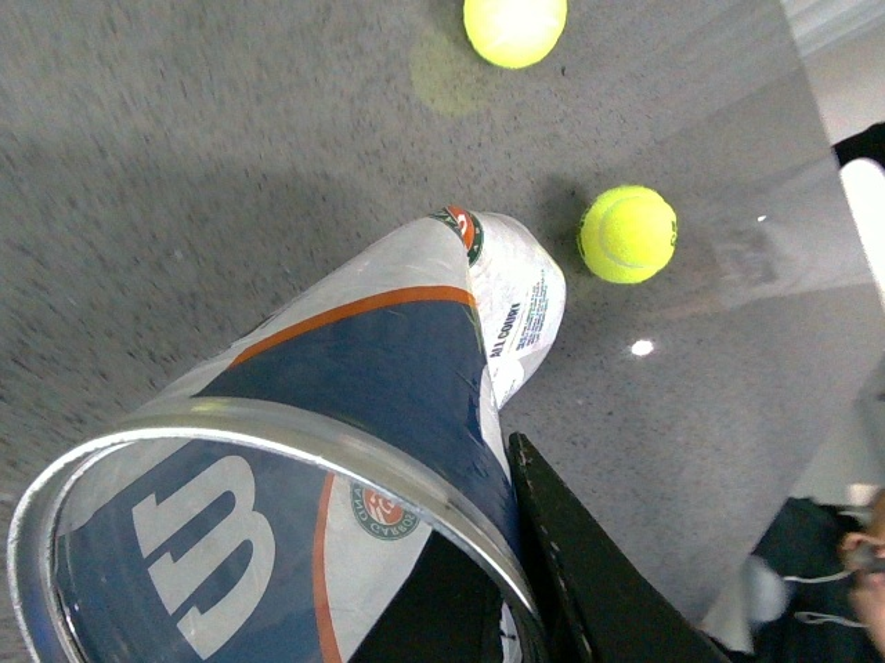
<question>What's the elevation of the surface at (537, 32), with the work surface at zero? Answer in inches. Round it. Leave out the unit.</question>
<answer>2</answer>
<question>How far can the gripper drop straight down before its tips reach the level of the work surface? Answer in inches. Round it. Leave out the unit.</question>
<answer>7</answer>
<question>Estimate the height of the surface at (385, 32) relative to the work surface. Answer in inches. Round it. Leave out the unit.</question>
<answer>0</answer>
